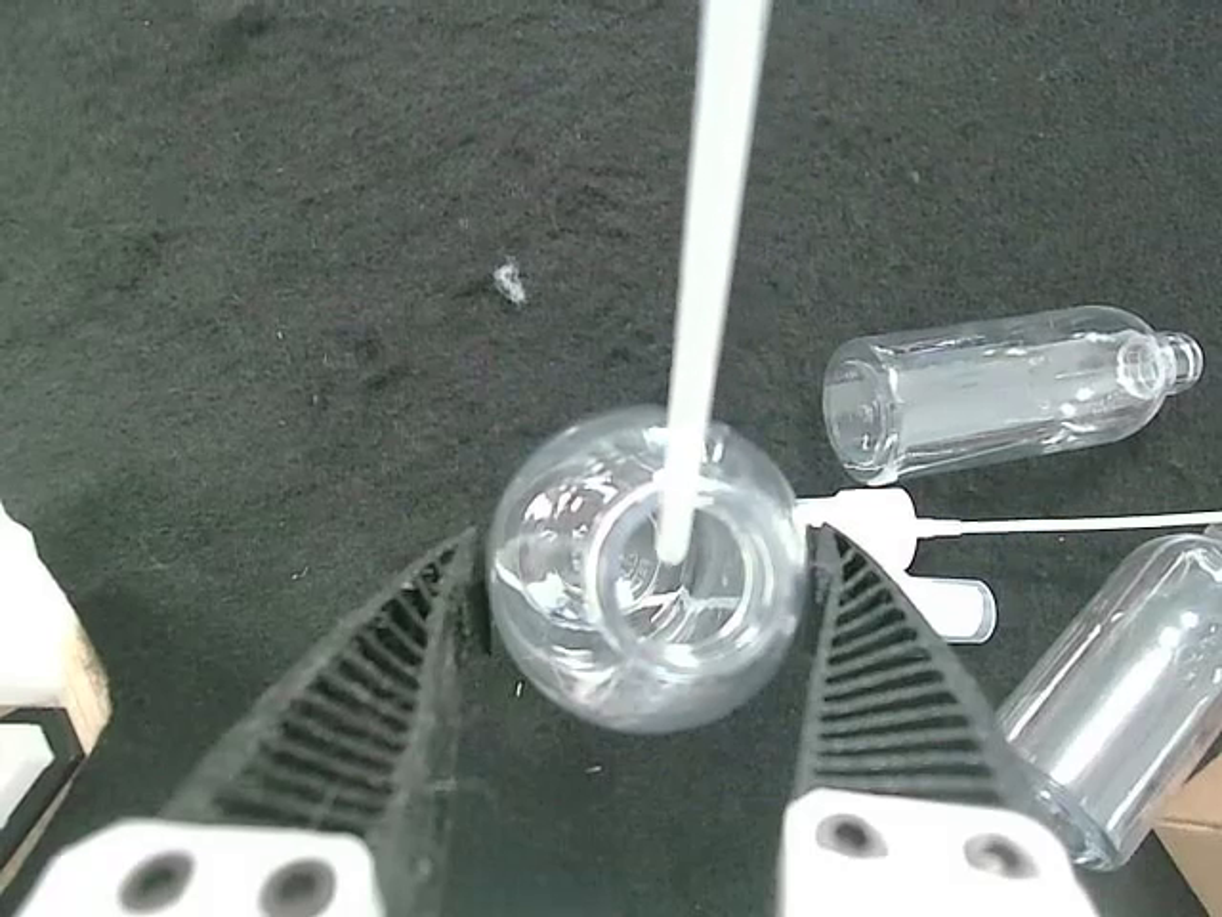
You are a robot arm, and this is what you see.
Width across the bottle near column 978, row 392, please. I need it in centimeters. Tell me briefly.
4.1 cm
